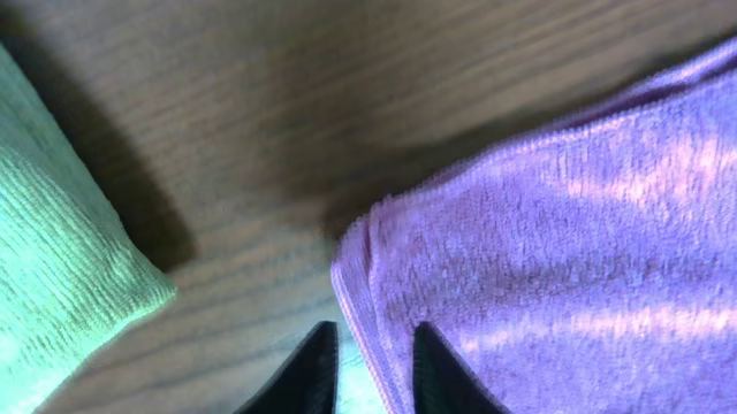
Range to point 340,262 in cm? The camera is 15.9cm from point 340,262.
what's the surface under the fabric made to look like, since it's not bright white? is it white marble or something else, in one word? wood
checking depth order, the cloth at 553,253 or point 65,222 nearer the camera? Point 65,222, I think.
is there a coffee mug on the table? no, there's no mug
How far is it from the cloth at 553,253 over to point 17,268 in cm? It comes to 19.1cm.
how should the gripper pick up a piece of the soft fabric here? pinch an edge or corner gently
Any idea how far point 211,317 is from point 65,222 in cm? My estimate is 6.8cm.
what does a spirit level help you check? whether a surface is level
